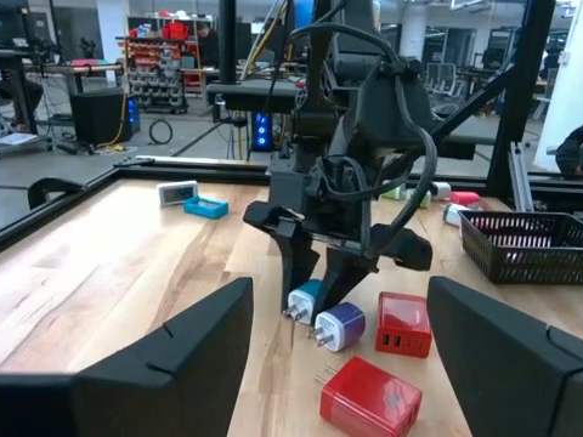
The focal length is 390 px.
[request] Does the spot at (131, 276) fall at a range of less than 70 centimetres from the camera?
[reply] yes
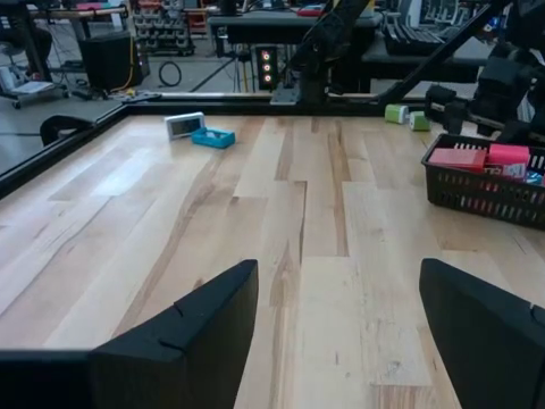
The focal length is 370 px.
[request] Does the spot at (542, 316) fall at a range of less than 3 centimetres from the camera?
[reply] no
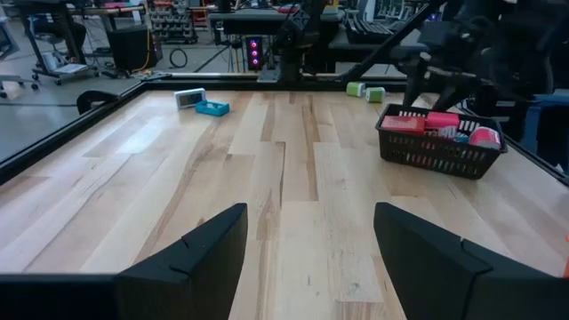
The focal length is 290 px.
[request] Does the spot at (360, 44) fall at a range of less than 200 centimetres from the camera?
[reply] yes
